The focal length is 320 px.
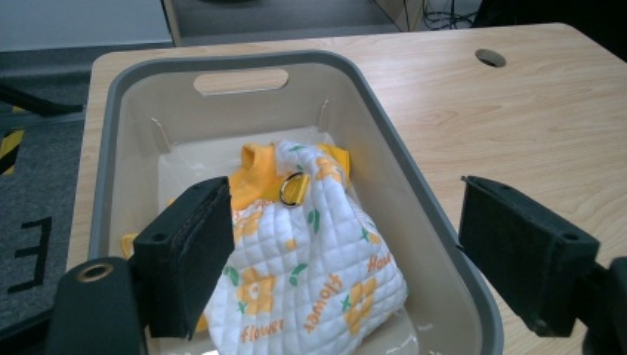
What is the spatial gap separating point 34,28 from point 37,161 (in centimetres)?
53.8

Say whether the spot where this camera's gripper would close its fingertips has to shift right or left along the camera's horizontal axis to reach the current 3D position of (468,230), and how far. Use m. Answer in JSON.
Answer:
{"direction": "right", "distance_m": 0.036}

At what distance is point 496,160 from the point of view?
0.358 metres

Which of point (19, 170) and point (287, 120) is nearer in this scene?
point (287, 120)

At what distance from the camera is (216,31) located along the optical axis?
4.598 feet

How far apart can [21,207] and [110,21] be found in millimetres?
741

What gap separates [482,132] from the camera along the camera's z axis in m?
0.384

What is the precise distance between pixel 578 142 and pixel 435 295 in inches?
13.22

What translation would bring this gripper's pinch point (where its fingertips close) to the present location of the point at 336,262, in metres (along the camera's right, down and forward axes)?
(0.003, 0.038, 0.058)

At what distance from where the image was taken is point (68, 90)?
115.9 centimetres

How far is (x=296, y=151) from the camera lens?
235 millimetres

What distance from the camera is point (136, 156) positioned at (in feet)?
0.803

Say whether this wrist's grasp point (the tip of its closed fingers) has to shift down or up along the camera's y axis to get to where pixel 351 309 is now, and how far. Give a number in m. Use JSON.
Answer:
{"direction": "down", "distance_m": 0.064}

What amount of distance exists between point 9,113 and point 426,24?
1.758 m

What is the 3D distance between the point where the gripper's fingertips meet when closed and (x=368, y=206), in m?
0.173

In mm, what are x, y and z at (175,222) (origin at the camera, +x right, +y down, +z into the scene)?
(-31, 10, 71)

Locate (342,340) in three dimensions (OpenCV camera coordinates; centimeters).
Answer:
(1.6, 8.9, 17.4)

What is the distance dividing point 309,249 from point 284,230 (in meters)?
0.021

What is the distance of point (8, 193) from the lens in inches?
35.69

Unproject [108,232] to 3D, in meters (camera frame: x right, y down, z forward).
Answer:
(-0.111, 0.030, 0.172)

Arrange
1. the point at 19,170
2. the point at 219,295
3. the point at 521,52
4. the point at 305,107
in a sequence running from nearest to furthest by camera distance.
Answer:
the point at 219,295
the point at 305,107
the point at 521,52
the point at 19,170

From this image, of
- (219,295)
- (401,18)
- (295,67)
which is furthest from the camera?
(401,18)

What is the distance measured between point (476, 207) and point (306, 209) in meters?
0.119

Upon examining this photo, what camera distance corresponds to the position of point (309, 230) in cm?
19.2

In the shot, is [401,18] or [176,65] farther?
[401,18]

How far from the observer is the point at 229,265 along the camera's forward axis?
8.05 inches
